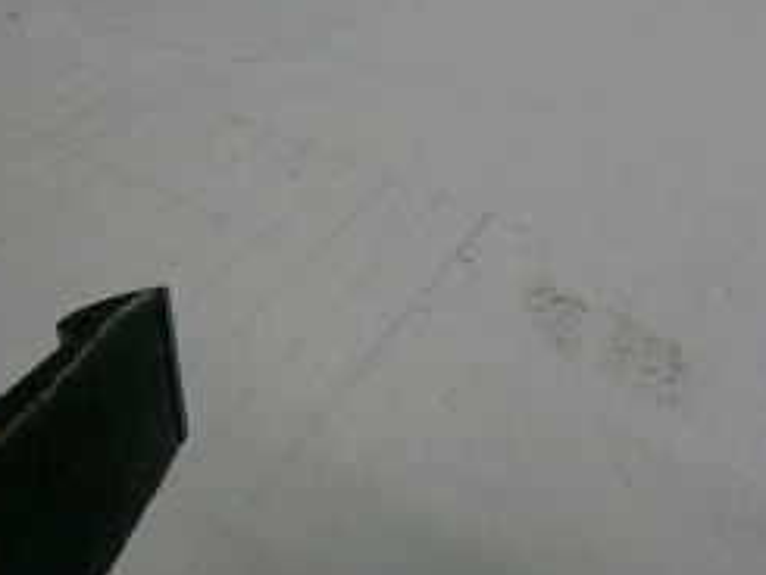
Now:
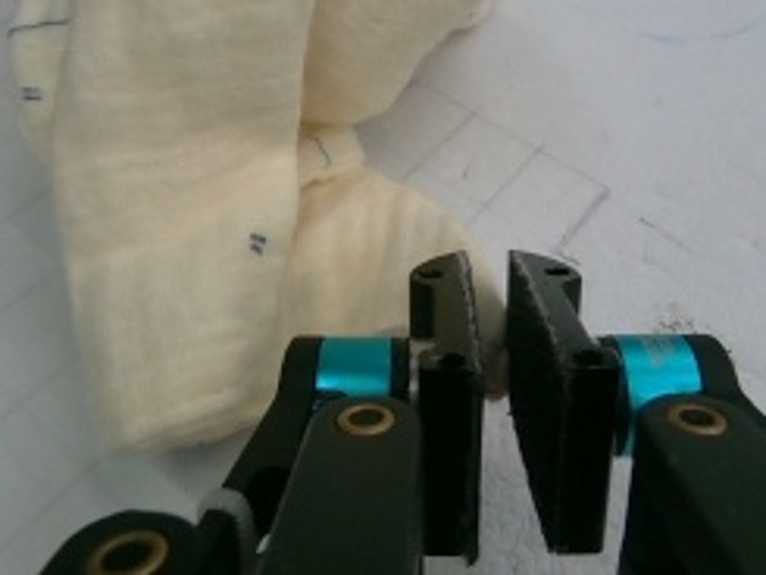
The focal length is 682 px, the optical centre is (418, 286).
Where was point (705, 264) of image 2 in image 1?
[563, 250]
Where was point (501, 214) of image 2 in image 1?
[415, 237]
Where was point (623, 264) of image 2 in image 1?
[504, 257]
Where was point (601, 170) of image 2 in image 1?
[487, 200]
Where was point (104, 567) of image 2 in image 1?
on the gripper
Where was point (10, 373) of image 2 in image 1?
hidden
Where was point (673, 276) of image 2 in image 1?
[540, 260]
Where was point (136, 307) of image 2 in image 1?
hidden
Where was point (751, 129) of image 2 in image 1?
[599, 158]
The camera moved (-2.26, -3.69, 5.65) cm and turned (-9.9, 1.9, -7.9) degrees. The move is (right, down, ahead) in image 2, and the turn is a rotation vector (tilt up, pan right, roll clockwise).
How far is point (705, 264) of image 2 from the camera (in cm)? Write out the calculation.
In image 1: (563, 250)
Lens distortion: small
Without the rotation = (563, 250) rotated by (9.9, -1.9, 7.9) degrees = (554, 150)
Shift in x = 554 - 705 = -151 px
Pixels from centre = 554 - 418 = 136 px
Depth = (focal length * move right - pixels from centre * move ahead) / shift = (682 * (-2.26) - 136 * 5.65) / (-151) = (-1541.32 - 768.4) / (-151) = -2309.72 / (-151) = 15.3 cm
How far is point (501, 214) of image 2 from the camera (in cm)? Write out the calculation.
In image 1: (415, 237)
Lens distortion: small
Without the rotation = (415, 237) rotated by (9.9, -1.9, 7.9) degrees = (407, 115)
Shift in y = 115 - 214 = -99 px
Pixels from centre = 115 - 286 = -171 px
Depth = (focal length * move down - pixels from centre * move ahead) / shift = (682 * (-3.69) - (-171) * 5.65) / (-99) = (-2516.58 - (-966.15)) / (-99) = -1550.43 / (-99) = 15.7 cm
